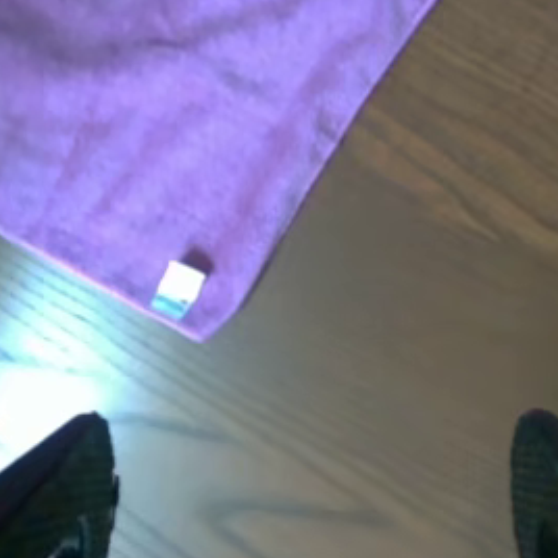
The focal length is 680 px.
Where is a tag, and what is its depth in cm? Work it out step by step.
Location: (182, 280)
Edges: (166, 314), (189, 268)
Span in pixels = sqrt((189 - 166)^2 + (314 - 268)^2) = 51 px
Physical span: about 3.0 cm
Depth = focal length * physical span / span in pixels = 680 * 3.0 / 51 = 40.0 cm
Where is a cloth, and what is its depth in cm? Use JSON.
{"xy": [128, 17], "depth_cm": 38.4}
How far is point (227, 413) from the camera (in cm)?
40.5
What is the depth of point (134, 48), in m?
0.385
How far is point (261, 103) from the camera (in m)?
0.387
